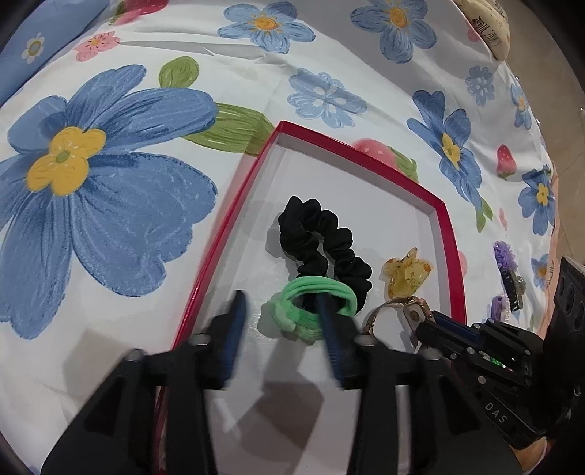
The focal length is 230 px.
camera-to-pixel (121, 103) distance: 15 cm.
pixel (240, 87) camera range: 21 cm.
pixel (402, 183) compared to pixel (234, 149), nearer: Pixel (234, 149).
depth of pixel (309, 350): 13 cm.
